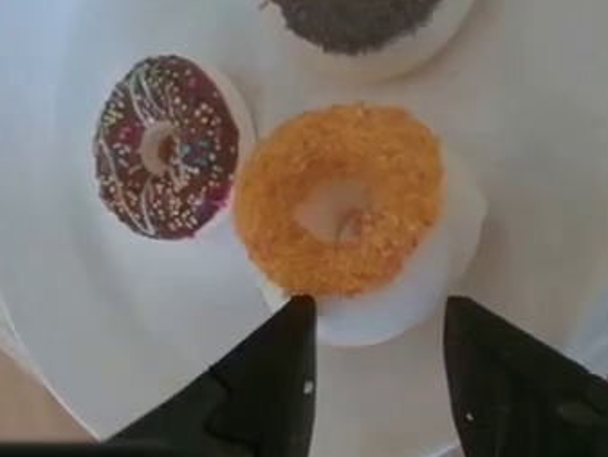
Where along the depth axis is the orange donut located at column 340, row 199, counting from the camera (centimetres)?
11.8 cm

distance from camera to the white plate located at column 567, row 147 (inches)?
4.3 in

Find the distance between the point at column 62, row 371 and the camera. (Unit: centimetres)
16.3 cm

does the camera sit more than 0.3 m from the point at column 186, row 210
nope

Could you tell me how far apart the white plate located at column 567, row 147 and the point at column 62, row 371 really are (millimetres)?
139 mm

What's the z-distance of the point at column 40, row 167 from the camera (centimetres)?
18.8 cm

